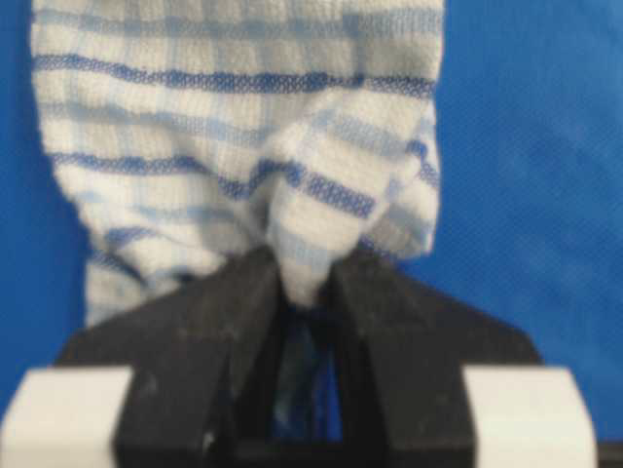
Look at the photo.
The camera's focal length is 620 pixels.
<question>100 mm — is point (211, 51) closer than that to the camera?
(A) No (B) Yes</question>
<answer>A</answer>
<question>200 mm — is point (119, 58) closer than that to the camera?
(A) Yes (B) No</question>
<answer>A</answer>
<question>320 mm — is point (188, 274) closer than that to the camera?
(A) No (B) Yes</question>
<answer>B</answer>
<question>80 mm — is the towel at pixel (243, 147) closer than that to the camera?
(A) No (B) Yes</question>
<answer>A</answer>
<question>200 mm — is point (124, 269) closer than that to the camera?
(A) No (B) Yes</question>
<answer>B</answer>
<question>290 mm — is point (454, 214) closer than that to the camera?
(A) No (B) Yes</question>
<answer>B</answer>
